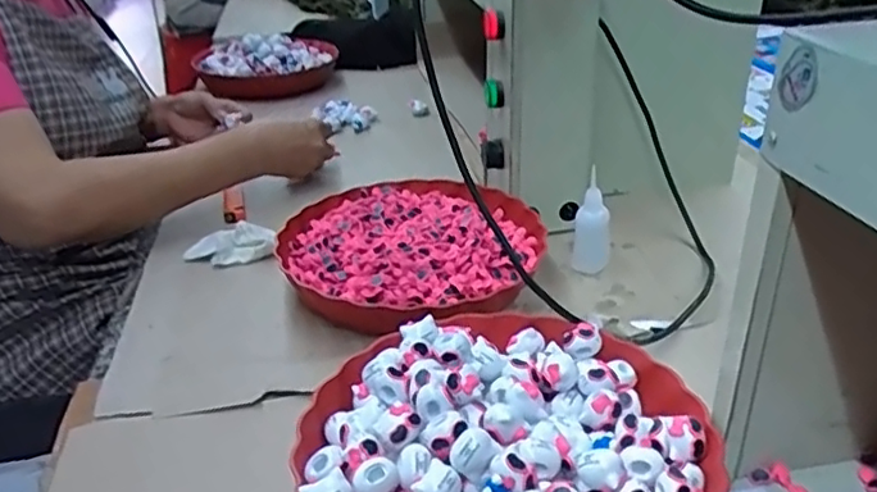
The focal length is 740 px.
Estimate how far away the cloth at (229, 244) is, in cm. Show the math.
Edge pixels: (185, 260), (275, 232)
Physical size ≈ 9.8 cm
Size in pixels = √((275 - 185)² + (260 - 232)²) = 94 px
Distance = focal length × physical size / size in pixels = 740 × 9.8 / 94 = 77.1 cm
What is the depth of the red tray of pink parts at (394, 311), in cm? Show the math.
Edge pixels: (285, 277), (543, 225)
Physical size ≈ 24.4 cm
Size in pixels = √((543 - 285)² + (277 - 225)²) = 263 px
Distance = focal length × physical size / size in pixels = 740 × 24.4 / 263 = 68.7 cm
